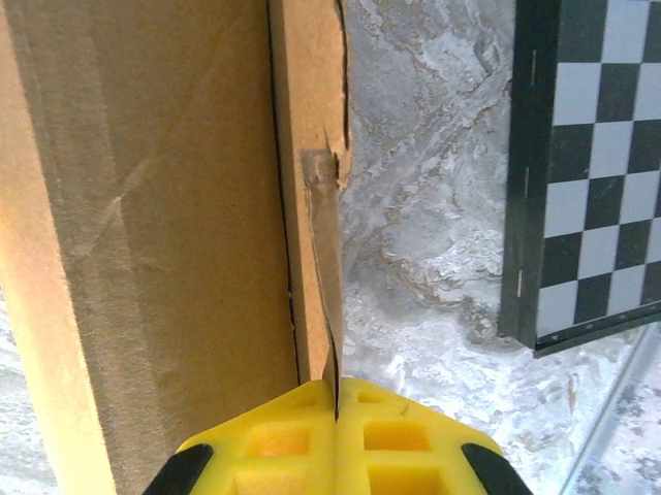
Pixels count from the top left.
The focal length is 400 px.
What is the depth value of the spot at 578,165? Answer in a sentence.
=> The z-distance from the camera to the spot at 578,165 is 290 millimetres.
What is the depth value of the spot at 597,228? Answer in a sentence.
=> The z-distance from the camera to the spot at 597,228 is 311 millimetres.
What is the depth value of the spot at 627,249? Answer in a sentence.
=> The z-distance from the camera to the spot at 627,249 is 329 millimetres.
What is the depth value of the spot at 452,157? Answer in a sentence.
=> The z-distance from the camera to the spot at 452,157 is 297 millimetres.
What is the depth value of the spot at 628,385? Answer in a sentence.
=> The z-distance from the camera to the spot at 628,385 is 467 millimetres.
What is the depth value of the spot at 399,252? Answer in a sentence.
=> The z-distance from the camera to the spot at 399,252 is 300 millimetres.
